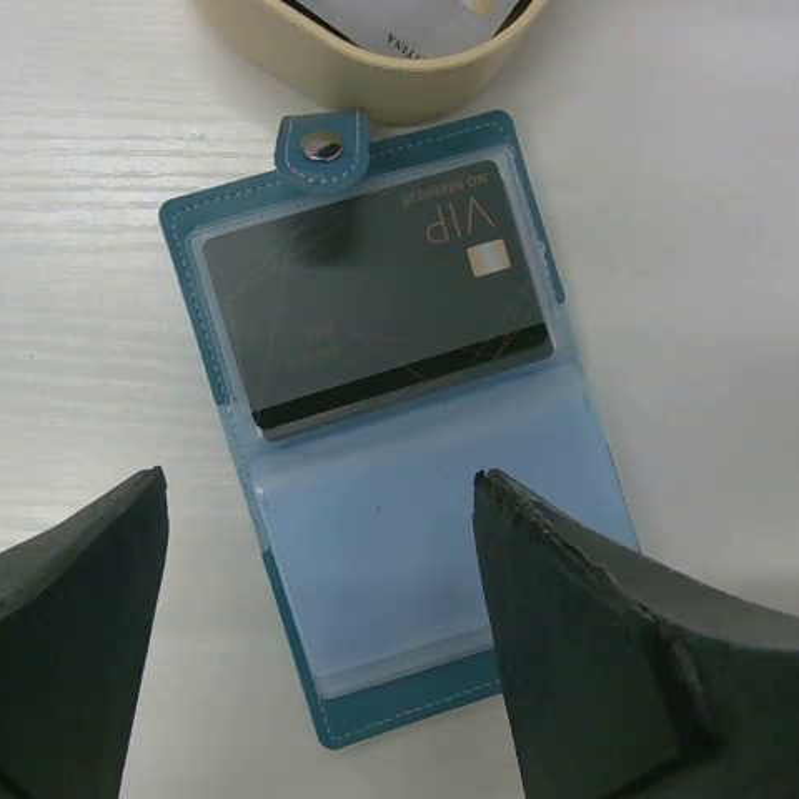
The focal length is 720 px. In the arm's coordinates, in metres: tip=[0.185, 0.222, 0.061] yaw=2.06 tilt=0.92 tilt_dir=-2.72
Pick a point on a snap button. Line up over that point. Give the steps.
Snap button: pixel (332, 148)
Spot straight below the gripper: (305, 469)
Gap right in the picture ≈ 0.007 m
Gap up in the picture ≈ 0.083 m
Picture right, in the arm's axes = (cos(yaw), sin(yaw)) = (cos(2.06), sin(2.06)) = (-0.470, 0.883)
Picture up, in the arm's axes = (-sin(yaw), cos(yaw)) = (-0.883, -0.470)
Move = gap right * picture right + gap up * picture up = 0.007 * (-0.470, 0.883) + 0.083 * (-0.883, -0.470) = (-0.077, -0.033) m
Target = tip + move = (0.185, 0.222) + (-0.077, -0.033) = (0.108, 0.189) m
Length of the move = sqrt((-0.077)^2 + (-0.033)^2) = 0.084 m
Already lined up (within 0.02 m)? 0.084 >= 0.02, so no
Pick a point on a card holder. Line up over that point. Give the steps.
Card holder: pixel (406, 550)
Spot straight below the gripper: (305, 469)
Gap right in the picture ≈ 0.027 m
Gap up in the picture ≈ -0.022 m
Picture right, in the arm's axes = (cos(yaw), sin(yaw)) = (cos(2.06), sin(2.06)) = (-0.470, 0.883)
Picture up, in the arm's axes = (-sin(yaw), cos(yaw)) = (-0.883, -0.470)
Move = gap right * picture right + gap up * picture up = 0.027 * (-0.470, 0.883) + (-0.022) * (-0.883, -0.470) = (0.007, 0.034) m
Target = tip + move = (0.185, 0.222) + (0.007, 0.034) = (0.192, 0.256) m
Length of the move = sqrt(0.007^2 + 0.034^2) = 0.035 m
Already lined up (within 0.02 m)? 0.035 >= 0.02, so no
